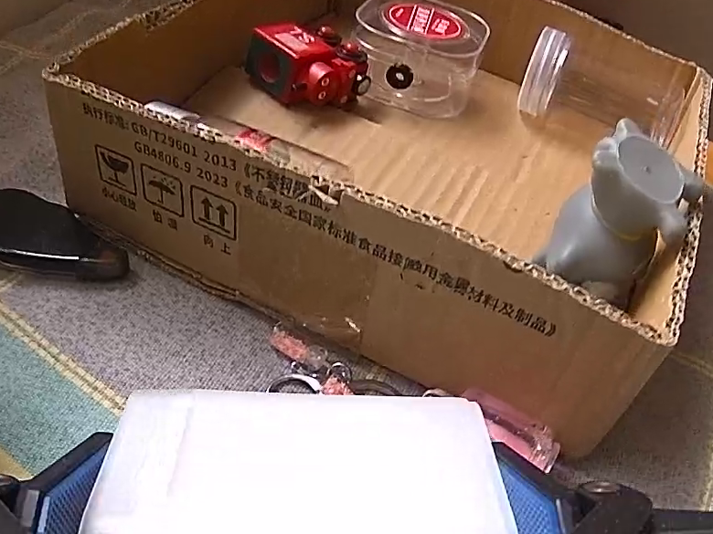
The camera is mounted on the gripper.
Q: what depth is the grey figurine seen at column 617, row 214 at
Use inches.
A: It's roughly 9.0 in from the lens.
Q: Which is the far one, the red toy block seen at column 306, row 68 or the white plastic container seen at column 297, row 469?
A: The red toy block is the farther one.
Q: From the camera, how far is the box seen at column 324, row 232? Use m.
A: 0.228 m or so.
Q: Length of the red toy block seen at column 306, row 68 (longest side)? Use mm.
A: It comes to about 64 mm.
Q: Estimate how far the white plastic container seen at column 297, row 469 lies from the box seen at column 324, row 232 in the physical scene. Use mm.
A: I get 126 mm.
